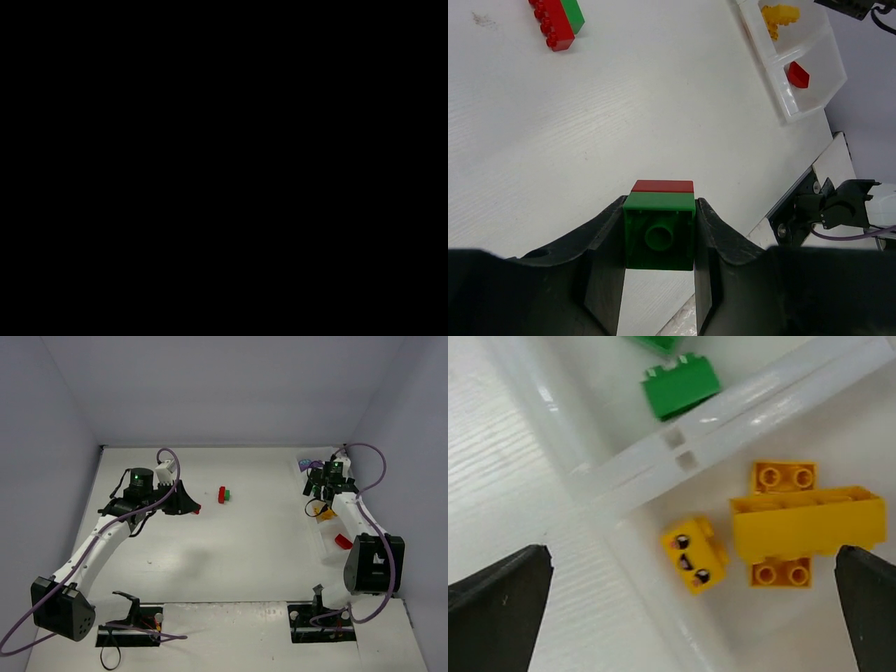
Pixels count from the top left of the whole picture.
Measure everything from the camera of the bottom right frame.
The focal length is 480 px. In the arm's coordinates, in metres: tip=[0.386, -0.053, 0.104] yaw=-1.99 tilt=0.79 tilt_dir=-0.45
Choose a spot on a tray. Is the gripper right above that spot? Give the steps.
Tray: at (671, 449)
Going straight down, the gripper lands at: (688, 526)
Gap right in the image ~ -0.007 m
Gap up in the image ~ 0.034 m
Image right, in the arm's axes = (cos(yaw), sin(yaw)) = (cos(-1.99), sin(-1.99)) = (-0.407, -0.913)
Image up, in the arm's axes = (-sin(yaw), cos(yaw)) = (0.913, -0.407)
Move = gap right * image right + gap up * image up = -0.007 * (-0.407, -0.913) + 0.034 * (0.913, -0.407) = (0.034, -0.007) m
New position = tip + move = (0.386, -0.053) + (0.034, -0.007) = (0.420, -0.060) m
Distance to move = sqrt(0.034**2 + (-0.007)**2) = 0.035 m
Lined up (within 0.02 m)? 0.035 >= 0.02, so no
